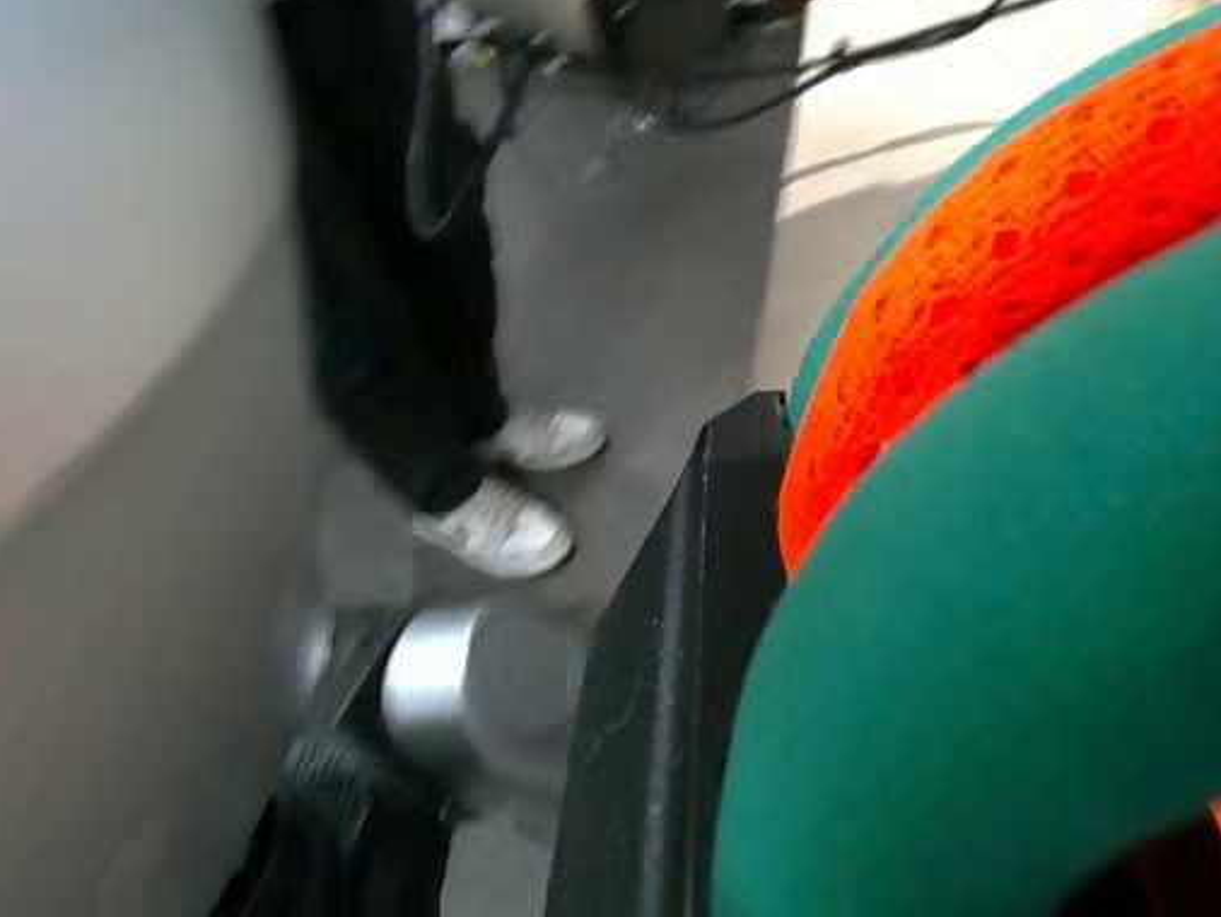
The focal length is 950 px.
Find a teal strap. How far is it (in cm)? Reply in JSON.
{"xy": [1202, 553], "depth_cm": 5.0}
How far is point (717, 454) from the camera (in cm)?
8.3
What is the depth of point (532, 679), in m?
0.383
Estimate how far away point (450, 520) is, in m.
1.106
